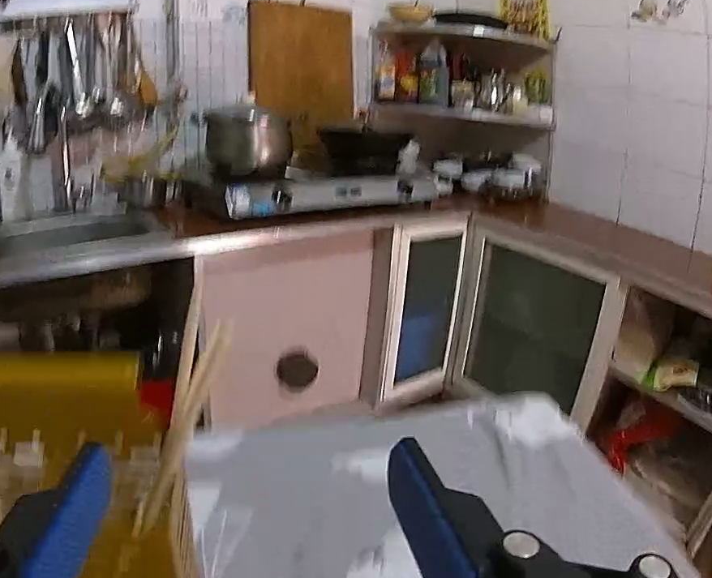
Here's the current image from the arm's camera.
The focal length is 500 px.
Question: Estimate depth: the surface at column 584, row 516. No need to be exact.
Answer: Its depth is about 0.4 metres.

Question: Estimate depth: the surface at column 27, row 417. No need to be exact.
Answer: Its depth is about 0.2 metres.

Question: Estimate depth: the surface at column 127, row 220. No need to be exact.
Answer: Its depth is about 1.2 metres.

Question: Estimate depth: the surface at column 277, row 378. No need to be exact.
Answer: Its depth is about 1.4 metres.

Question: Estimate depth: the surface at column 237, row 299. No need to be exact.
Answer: Its depth is about 1.2 metres.

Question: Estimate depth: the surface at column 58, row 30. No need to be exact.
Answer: Its depth is about 1.1 metres.

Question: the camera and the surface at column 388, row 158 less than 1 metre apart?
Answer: nope

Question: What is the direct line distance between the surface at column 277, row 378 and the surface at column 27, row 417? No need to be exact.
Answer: 1.2 metres

